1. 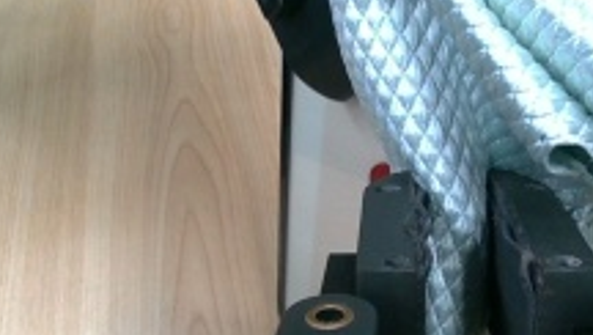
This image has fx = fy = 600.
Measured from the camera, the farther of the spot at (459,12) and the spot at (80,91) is the spot at (80,91).
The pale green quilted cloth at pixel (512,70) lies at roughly 7.9 cm from the camera.
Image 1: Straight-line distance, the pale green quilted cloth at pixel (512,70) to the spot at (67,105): 28.5 cm.
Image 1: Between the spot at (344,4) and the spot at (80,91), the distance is 26.7 cm.
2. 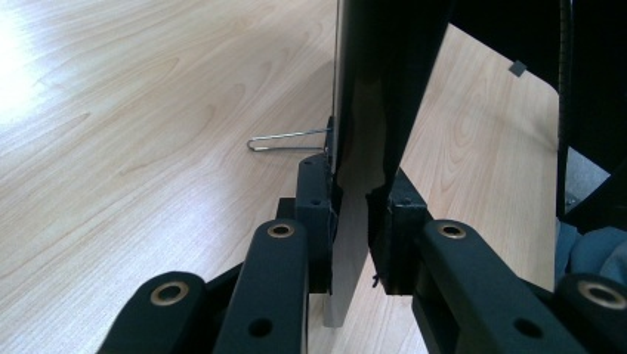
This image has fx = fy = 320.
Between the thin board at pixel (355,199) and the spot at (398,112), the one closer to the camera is the spot at (398,112).
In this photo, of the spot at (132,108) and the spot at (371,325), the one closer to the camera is the spot at (371,325).
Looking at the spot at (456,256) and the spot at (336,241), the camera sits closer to the spot at (456,256).
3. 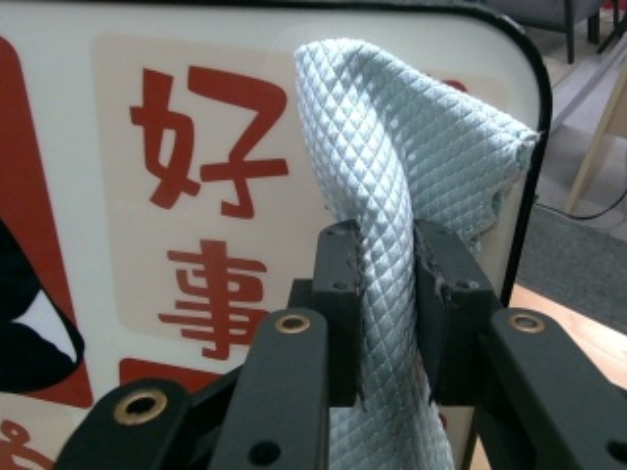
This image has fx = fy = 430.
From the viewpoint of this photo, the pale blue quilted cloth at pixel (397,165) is 8.7 cm away.
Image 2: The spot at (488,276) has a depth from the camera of 5.9 cm.
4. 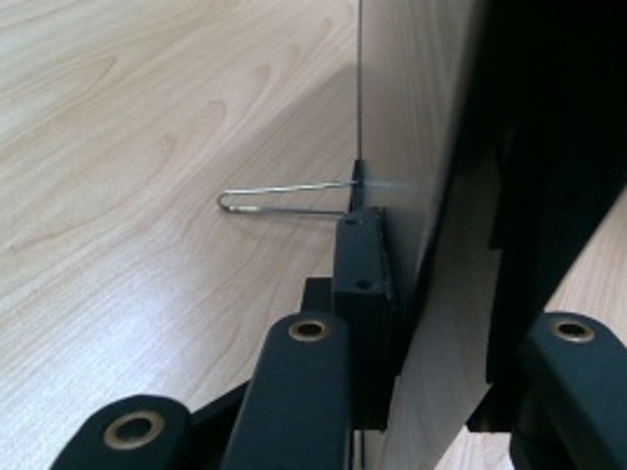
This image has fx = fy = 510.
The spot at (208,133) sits 29.3 cm from the camera.
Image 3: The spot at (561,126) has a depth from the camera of 199.7 cm.
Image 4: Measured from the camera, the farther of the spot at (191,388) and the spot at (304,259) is the spot at (304,259).
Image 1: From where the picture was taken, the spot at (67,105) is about 32.6 cm away.
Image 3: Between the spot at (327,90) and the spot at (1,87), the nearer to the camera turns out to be the spot at (327,90).
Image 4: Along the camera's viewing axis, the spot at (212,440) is 6.9 cm out.
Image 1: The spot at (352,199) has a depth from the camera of 14.2 cm.
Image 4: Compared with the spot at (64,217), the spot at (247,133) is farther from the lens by 5.9 cm.
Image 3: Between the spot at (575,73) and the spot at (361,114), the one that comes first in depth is the spot at (361,114).
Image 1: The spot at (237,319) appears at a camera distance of 23.6 cm.
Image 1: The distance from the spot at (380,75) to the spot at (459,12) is 1.5 cm.
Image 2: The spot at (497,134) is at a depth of 39.7 cm.
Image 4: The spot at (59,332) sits 21.3 cm from the camera.
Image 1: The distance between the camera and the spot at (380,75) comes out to 8.9 cm.
